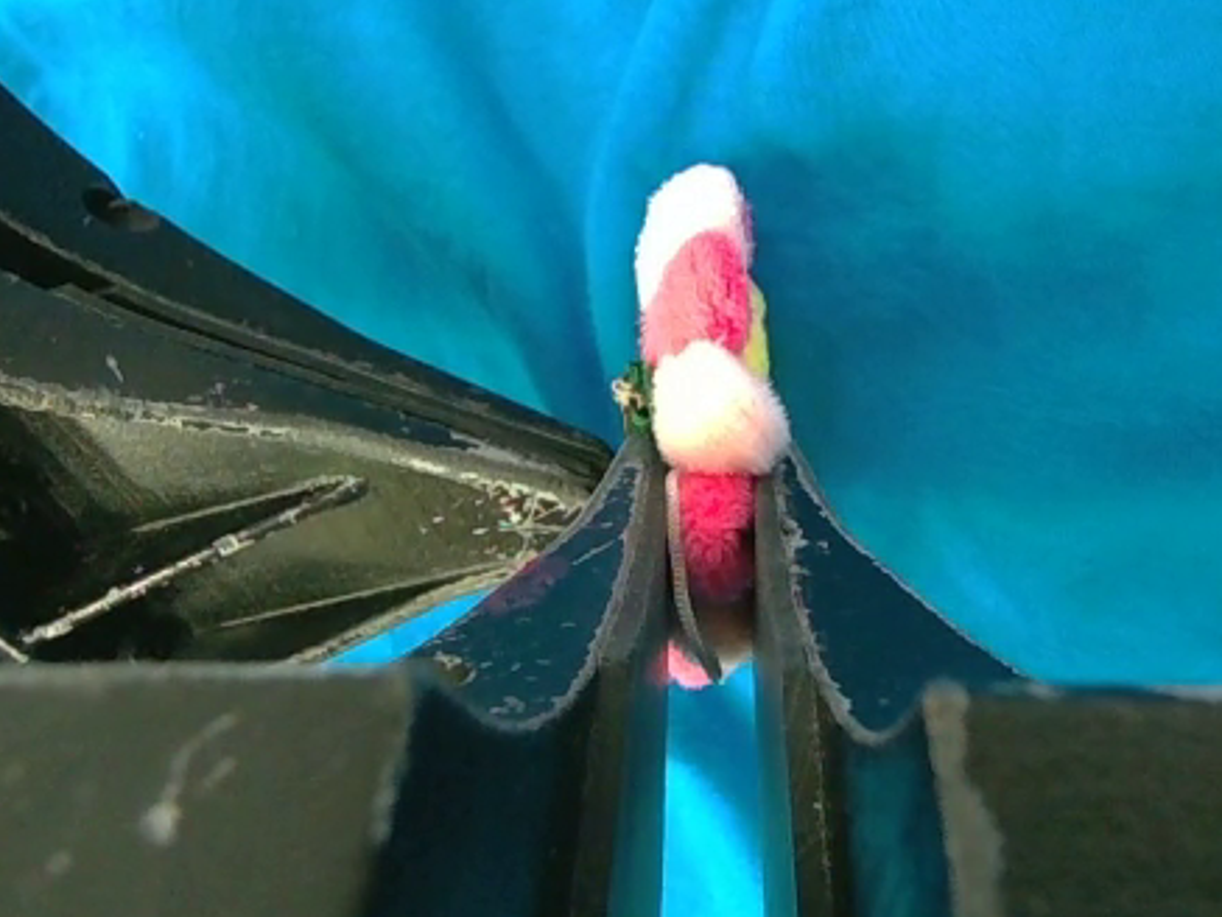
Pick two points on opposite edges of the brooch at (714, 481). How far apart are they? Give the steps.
Physical size: about 5.9 cm
Opposite edges: (663, 184), (745, 658)
Apparent size = sqrt((745 - 663)^2 + (658 - 184)^2) = 481 px
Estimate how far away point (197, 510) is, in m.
0.145
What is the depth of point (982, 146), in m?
0.149
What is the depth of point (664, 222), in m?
0.137
